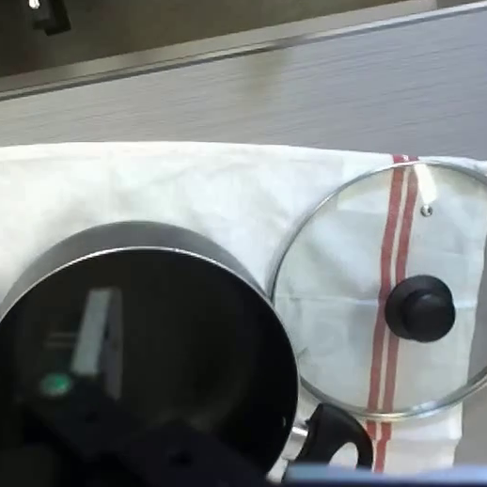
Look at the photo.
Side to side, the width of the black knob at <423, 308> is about 6.2cm.
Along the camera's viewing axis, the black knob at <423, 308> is 61.4cm out.
